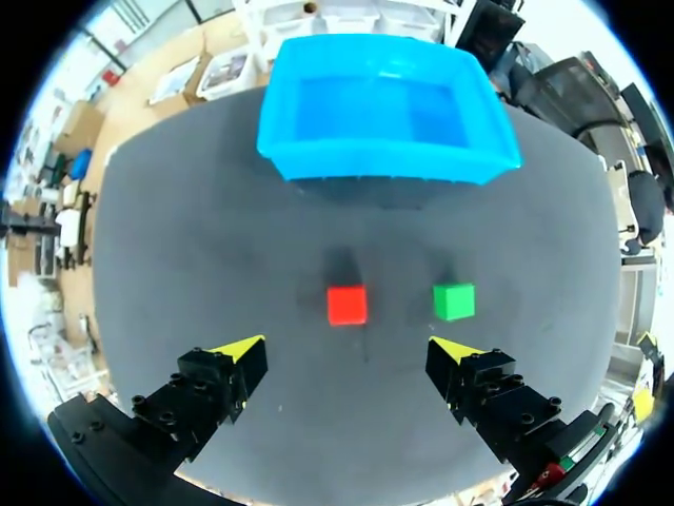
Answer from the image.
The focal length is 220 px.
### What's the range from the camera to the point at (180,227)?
20 centimeters, roughly.

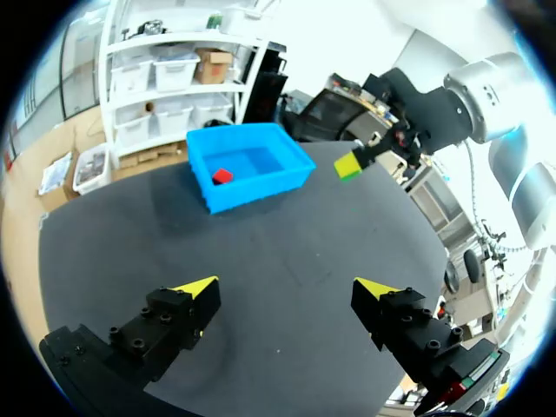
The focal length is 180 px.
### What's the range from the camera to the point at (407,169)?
159 centimeters, roughly.

